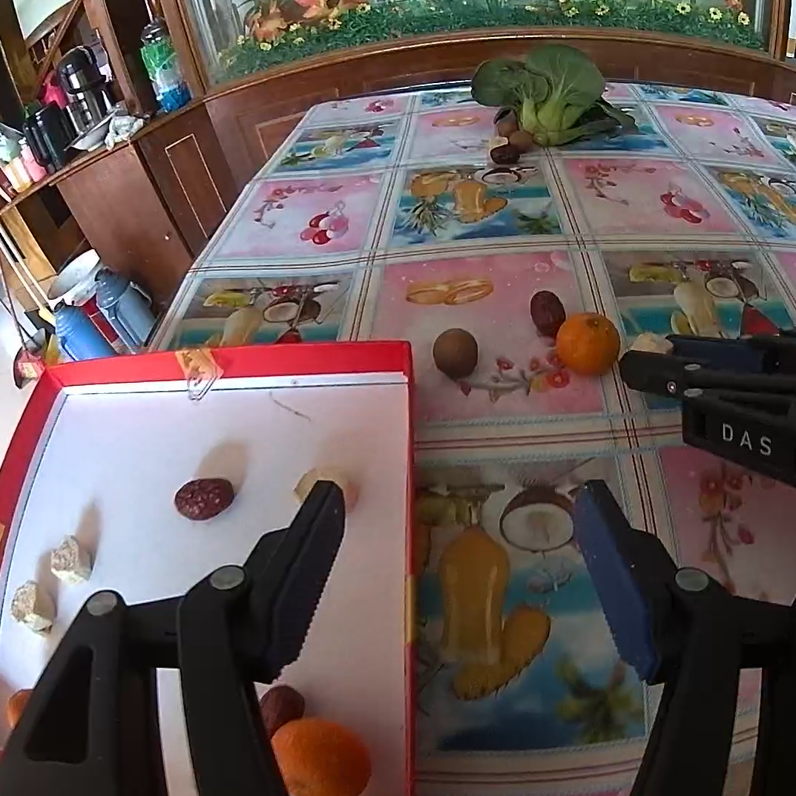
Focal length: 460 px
Query: If a hook dragged the red-rimmed white tray near <110, 436> horizontally until it lined up with the picture's centre, would it move left or right?
Result: right
Query: Which side border of the image, left or right, has more space between it and the red-rimmed white tray near <110, 436>?
Result: right
